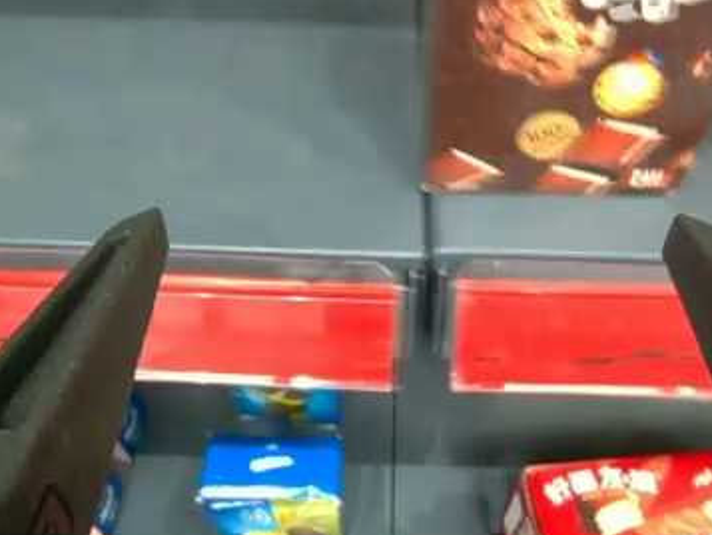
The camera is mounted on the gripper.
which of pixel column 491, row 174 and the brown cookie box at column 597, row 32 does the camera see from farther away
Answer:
I'd go with pixel column 491, row 174.
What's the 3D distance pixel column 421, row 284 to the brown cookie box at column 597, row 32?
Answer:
Straight line: 3.8 inches.
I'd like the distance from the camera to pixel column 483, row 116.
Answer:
It's about 8.1 inches away.
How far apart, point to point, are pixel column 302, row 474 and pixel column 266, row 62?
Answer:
Roughly 11.6 inches.
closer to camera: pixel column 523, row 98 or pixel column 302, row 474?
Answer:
Should be pixel column 523, row 98.
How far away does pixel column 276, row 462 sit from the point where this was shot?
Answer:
Maybe 18.4 inches.
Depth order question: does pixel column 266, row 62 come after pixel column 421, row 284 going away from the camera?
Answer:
Yes
